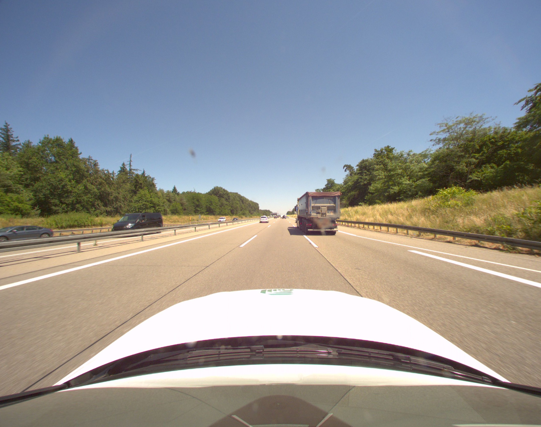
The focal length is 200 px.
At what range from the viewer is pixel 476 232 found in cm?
1125

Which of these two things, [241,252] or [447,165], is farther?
[447,165]

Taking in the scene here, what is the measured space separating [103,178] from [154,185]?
2704 cm

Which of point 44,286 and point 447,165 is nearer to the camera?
point 44,286

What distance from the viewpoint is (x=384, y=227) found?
19397 mm

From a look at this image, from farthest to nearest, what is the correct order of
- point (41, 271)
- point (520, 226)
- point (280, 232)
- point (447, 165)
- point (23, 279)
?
point (447, 165)
point (280, 232)
point (520, 226)
point (41, 271)
point (23, 279)

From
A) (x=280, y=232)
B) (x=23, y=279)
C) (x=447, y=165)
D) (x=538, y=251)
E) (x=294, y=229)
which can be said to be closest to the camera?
(x=23, y=279)

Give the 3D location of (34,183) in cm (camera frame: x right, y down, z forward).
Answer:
(-4511, -538, 3816)

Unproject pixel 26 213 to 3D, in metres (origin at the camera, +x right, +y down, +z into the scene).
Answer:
(-36.34, 0.23, 29.64)

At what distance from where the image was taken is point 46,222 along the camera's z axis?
25.9 meters

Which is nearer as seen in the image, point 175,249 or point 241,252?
point 241,252

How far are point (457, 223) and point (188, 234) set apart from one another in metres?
19.3

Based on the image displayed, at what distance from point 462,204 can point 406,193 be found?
22.4 meters

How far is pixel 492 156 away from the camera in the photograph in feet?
93.7

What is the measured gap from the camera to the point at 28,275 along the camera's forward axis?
17.3 ft

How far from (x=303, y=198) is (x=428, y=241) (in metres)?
9.46

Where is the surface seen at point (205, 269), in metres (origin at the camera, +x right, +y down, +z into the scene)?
(-1.94, 1.60, 5.71)

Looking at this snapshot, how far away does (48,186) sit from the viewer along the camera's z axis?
121ft

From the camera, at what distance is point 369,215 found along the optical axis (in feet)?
91.4

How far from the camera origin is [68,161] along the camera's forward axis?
42.0 metres

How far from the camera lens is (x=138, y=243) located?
37.5 ft

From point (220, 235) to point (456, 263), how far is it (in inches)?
534

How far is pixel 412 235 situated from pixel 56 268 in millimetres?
18227
